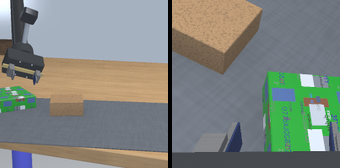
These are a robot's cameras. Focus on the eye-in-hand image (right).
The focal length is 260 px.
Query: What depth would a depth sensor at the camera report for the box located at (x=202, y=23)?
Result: approximately 25.4 centimetres
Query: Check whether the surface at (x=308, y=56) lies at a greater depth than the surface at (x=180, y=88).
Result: yes
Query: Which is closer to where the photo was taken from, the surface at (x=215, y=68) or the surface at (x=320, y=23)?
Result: the surface at (x=215, y=68)
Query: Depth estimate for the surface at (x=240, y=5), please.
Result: approximately 27.7 centimetres
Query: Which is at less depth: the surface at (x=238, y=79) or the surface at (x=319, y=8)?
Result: the surface at (x=238, y=79)
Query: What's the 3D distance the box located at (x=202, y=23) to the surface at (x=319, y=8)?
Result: approximately 17.2 centimetres
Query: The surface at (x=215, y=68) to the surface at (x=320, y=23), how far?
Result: approximately 15.4 centimetres
